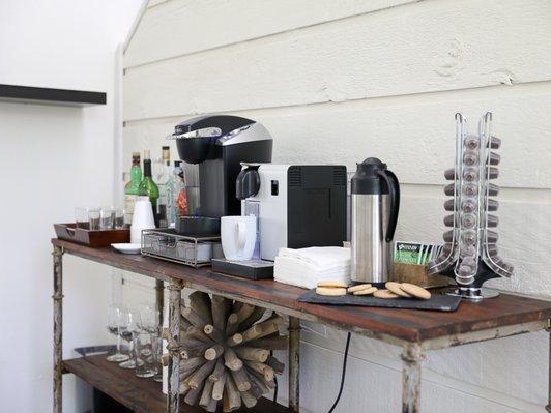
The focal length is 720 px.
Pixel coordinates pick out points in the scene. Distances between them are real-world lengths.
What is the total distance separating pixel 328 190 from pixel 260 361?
510mm

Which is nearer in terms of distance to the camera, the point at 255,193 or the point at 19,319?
the point at 255,193

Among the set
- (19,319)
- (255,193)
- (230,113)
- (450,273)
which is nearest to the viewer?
(450,273)

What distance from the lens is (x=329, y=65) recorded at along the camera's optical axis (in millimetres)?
2022

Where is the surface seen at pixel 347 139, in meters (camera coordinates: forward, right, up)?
(1.97, 0.20, 0.18)

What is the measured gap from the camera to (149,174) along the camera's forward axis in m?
2.50

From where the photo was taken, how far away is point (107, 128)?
3105 mm

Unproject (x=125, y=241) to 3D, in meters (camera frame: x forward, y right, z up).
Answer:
(2.40, -0.50, -0.12)

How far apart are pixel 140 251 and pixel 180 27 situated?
97cm

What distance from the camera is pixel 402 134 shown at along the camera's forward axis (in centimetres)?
181

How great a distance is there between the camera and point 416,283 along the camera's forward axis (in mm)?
1489

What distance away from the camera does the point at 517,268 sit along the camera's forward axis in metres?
1.57

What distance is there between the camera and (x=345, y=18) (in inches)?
77.5

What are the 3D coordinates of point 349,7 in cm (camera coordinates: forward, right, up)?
(195, 20, 54)

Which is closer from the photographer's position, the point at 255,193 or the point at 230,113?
the point at 255,193

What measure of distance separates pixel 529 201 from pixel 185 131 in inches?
35.6

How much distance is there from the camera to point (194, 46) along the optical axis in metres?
2.61

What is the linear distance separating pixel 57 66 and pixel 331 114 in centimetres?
144

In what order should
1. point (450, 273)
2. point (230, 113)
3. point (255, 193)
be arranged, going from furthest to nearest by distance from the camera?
point (230, 113), point (255, 193), point (450, 273)

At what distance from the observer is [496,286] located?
161cm

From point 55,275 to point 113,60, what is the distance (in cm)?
107

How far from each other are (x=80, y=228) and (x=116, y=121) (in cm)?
76

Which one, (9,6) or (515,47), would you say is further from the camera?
(9,6)
